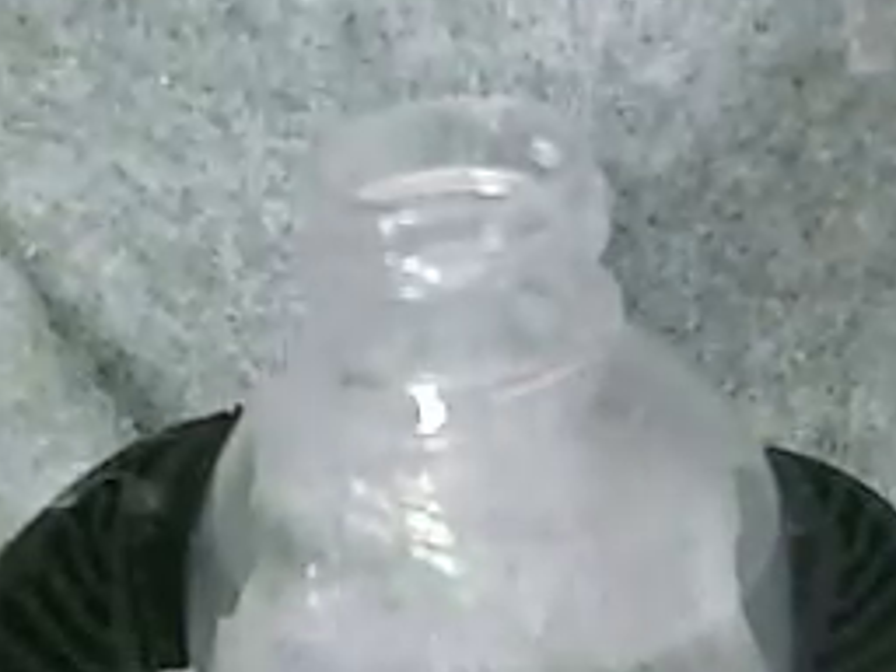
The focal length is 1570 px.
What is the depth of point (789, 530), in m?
0.120
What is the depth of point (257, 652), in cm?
11.7
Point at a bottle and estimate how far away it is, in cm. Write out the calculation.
Position in the image: (491, 631)
Opposite edges: (190, 584), (785, 584)
Span in the image = 785 − 190 = 595 px
Physical span ≈ 4.5 cm
Distance from the camera = focal length × physical span ÷ span in the image = 1570 × 4.5 ÷ 595 = 11.9 cm
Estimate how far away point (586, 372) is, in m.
0.120
